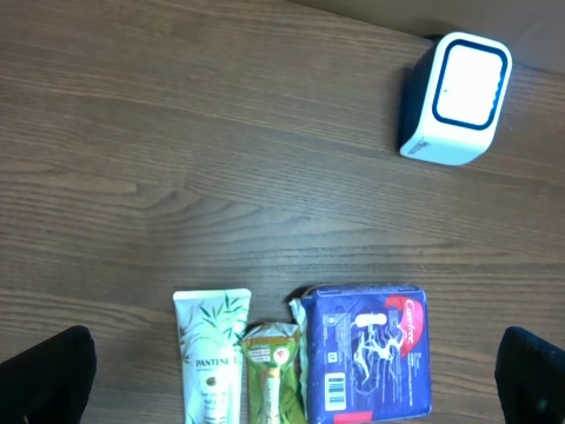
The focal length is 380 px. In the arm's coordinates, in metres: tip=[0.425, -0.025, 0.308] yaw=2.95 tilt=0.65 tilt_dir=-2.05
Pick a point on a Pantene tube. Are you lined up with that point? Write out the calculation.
Pantene tube: pixel (212, 310)
Going straight down, the gripper lands at: (225, 292)
Error right in the picture ≈ -0.013 m
Error up in the picture ≈ -0.017 m
Picture right, in the arm's axes = (cos(yaw), sin(yaw)) = (cos(2.95), sin(2.95)) = (-0.982, 0.190)
Picture up, in the arm's axes = (-sin(yaw), cos(yaw)) = (-0.190, -0.982)
Move = error right · picture right + error up · picture up = -0.013 · (-0.982, 0.190) + (-0.017) · (-0.190, -0.982) = (0.016, 0.014) m
Target = tip + move = (0.425, -0.025) + (0.016, 0.014) = (0.441, -0.011) m
Distance to move = √(0.016² + 0.014²) = 0.021 m
Lined up (within 0.02 m)? 0.021 ≥ 0.02, so no
